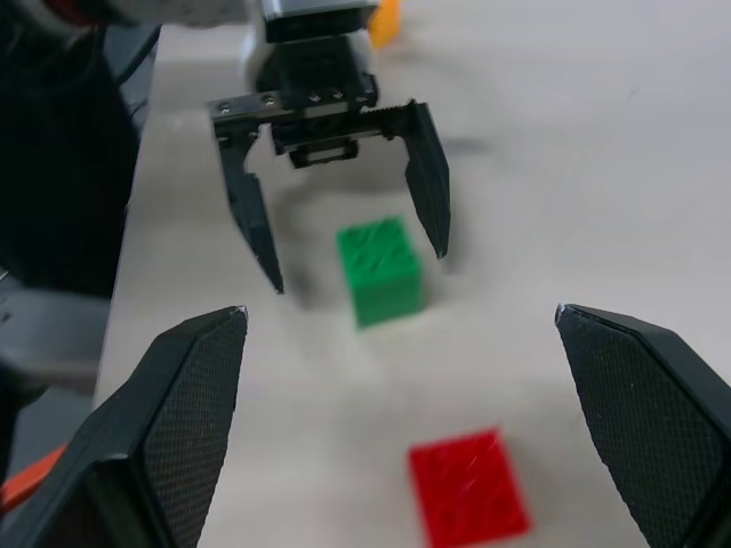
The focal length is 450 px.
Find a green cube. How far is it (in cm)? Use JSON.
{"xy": [382, 275], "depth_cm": 18.5}
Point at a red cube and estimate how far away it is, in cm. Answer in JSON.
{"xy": [470, 500], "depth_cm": 13.6}
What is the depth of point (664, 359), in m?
0.069
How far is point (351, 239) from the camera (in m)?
0.195
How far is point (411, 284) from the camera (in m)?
0.192
